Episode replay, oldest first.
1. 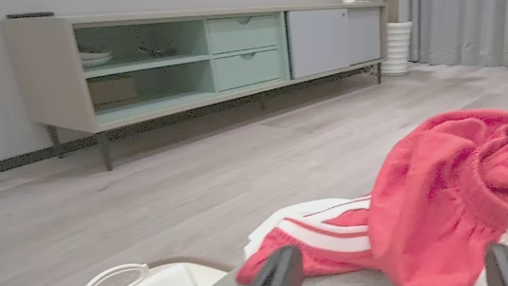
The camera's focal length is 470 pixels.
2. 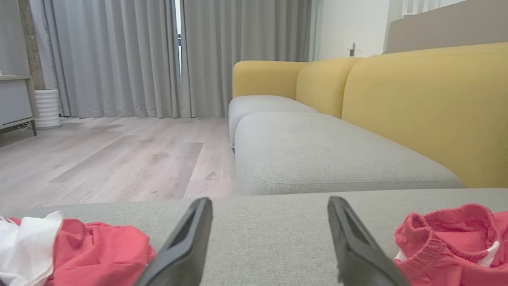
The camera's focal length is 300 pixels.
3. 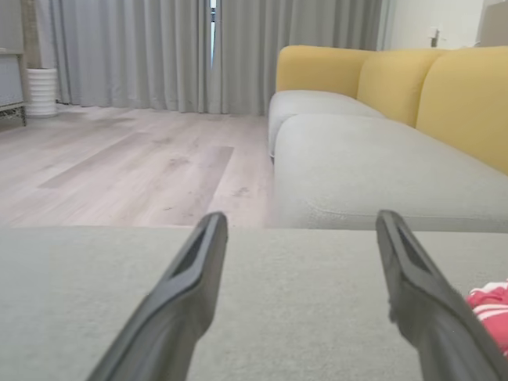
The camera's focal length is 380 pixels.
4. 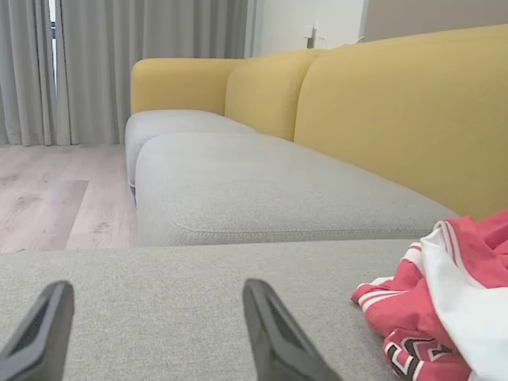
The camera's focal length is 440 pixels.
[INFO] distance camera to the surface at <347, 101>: 1.4 metres.
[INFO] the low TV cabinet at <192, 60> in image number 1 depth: 2.1 metres.
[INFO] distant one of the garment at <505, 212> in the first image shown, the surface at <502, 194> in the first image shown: The surface at <502, 194> in the first image shown.
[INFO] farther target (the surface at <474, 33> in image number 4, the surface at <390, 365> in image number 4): The surface at <474, 33> in image number 4.
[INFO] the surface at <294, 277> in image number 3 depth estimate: 0.4 metres.
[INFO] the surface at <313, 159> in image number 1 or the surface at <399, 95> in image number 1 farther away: The surface at <399, 95> in image number 1.
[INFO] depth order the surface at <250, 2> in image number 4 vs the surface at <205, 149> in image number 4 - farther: The surface at <250, 2> in image number 4.
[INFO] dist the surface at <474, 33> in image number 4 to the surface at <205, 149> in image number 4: 0.6 metres.
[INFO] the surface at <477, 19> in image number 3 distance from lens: 1.7 metres.
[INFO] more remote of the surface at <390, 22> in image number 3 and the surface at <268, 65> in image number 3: The surface at <268, 65> in image number 3.
